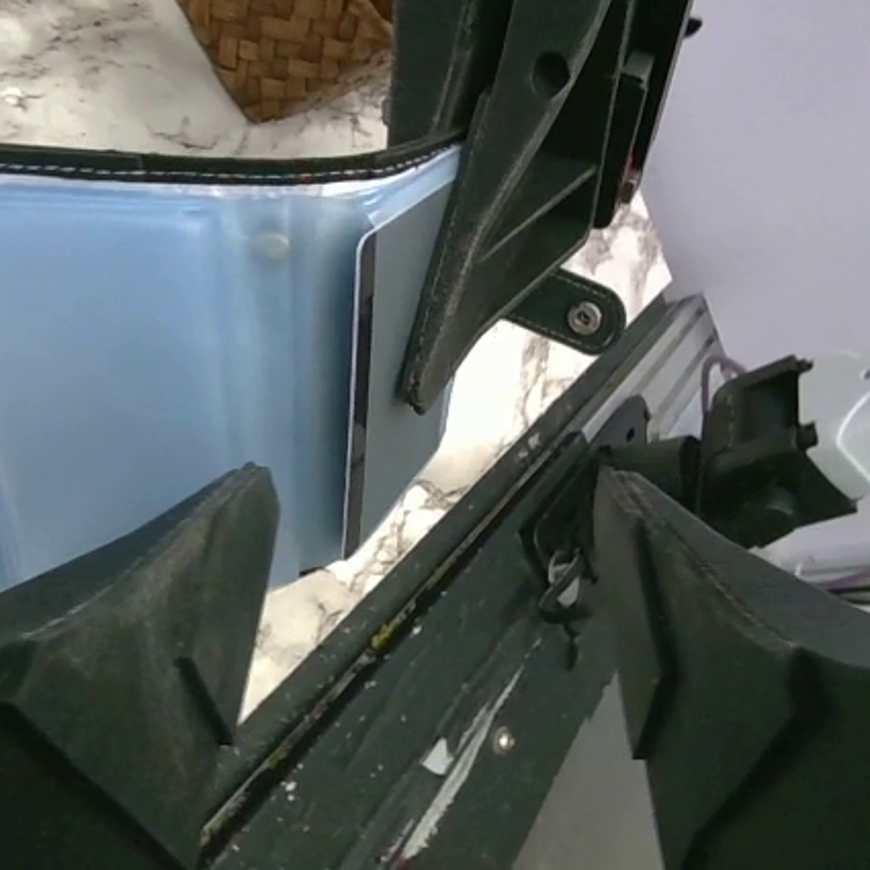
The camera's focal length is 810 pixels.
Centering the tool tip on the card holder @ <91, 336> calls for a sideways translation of 2.6 in to the left.
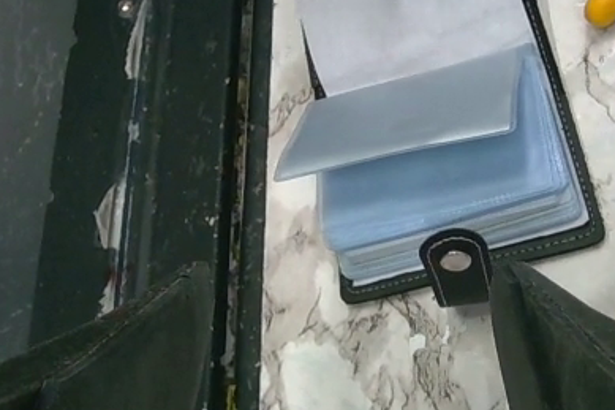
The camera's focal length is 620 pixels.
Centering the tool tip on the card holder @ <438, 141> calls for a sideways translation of 1.0 in to the right.
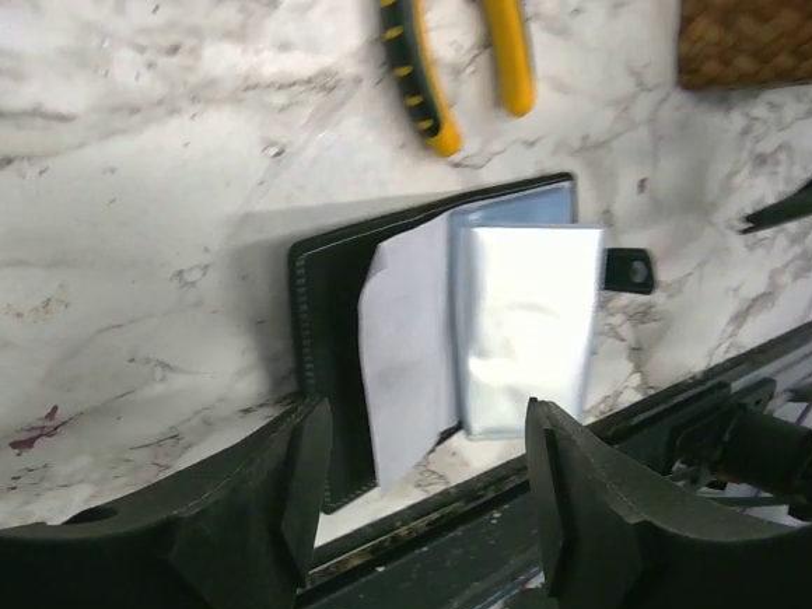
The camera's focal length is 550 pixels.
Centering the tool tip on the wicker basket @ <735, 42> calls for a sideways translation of 5.8 in to the right.
